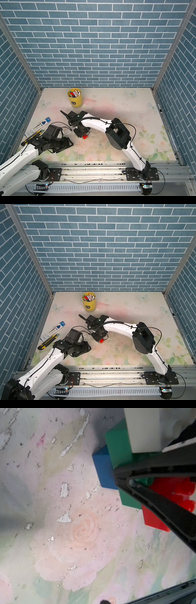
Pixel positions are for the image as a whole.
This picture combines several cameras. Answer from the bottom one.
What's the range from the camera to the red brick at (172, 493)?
138 mm
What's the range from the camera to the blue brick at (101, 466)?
149 mm
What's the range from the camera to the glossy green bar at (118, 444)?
128 mm
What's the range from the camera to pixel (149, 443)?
113 mm
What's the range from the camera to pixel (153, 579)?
308 mm
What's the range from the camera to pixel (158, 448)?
113 mm
